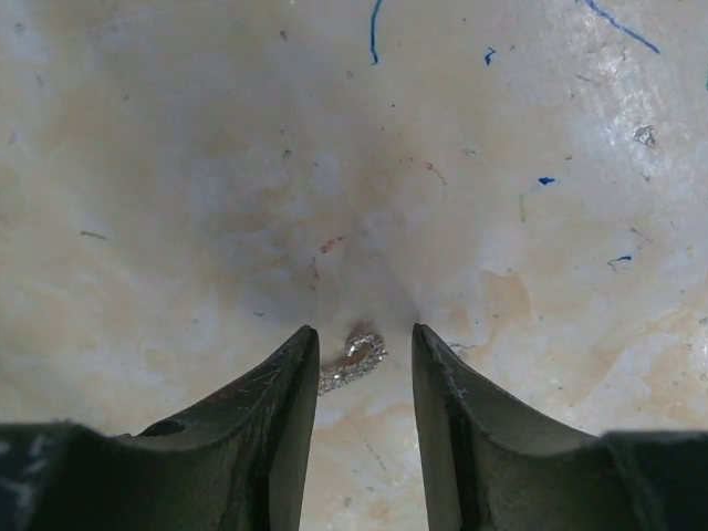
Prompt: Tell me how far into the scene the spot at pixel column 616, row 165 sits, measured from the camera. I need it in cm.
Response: 12.1 centimetres

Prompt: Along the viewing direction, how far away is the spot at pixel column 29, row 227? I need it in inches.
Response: 5.8 inches

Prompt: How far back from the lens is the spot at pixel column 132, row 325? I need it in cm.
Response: 16.2 centimetres

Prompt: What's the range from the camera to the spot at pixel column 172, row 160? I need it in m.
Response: 0.132 metres

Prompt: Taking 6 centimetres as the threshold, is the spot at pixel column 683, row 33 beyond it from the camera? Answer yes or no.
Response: yes

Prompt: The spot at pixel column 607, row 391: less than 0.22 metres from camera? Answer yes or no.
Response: yes

